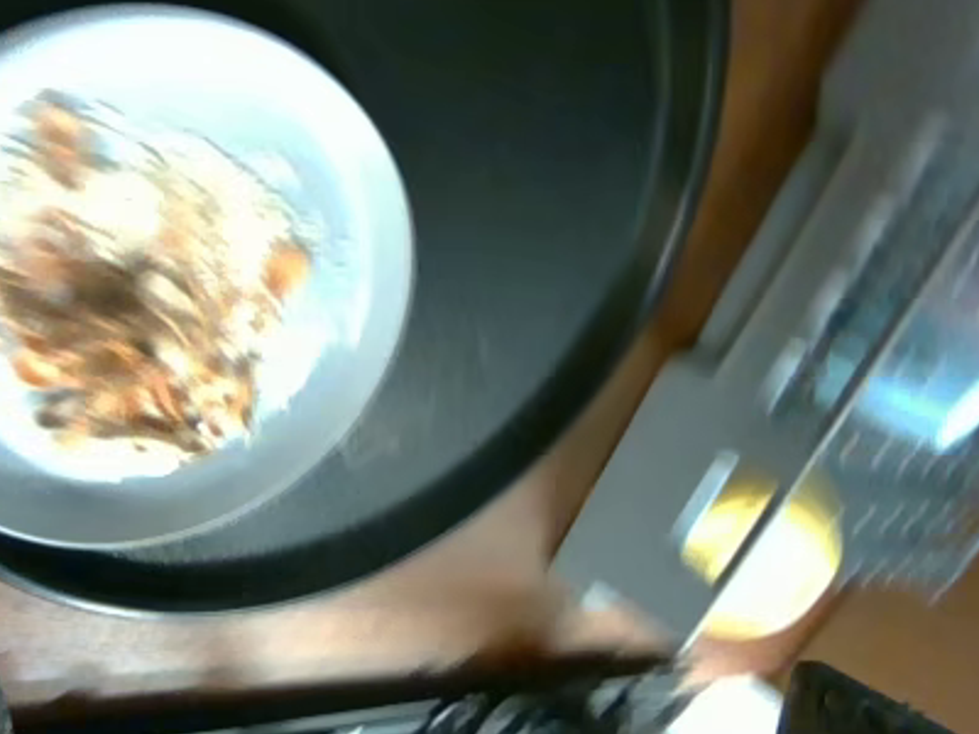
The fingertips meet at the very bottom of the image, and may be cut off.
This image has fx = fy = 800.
Query: The large round black tray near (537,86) - right of the hand or not?
Options: Yes | No
Result: Yes
Query: What do the fingertips have to move, sideways, up/down and forward/back, to reach the round grey-white plate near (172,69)?
Options: 7 centimeters left, then 6 centimeters down, then 19 centimeters forward | 7 centimeters right, then 6 centimeters down, then 19 centimeters forward | 7 centimeters right, then 6 centimeters up, then 19 centimeters forward | 7 centimeters left, then 6 centimeters up, then 19 centimeters forward
Result: 7 centimeters left, then 6 centimeters up, then 19 centimeters forward
Query: what's the forward distance to the large round black tray from the fingertips along the gripper's pointing direction
Options: 15 centimeters | 28 centimeters | 8 centimeters
Result: 28 centimeters
Query: Up or down in the image to point at the large round black tray?
Options: up | down
Result: up
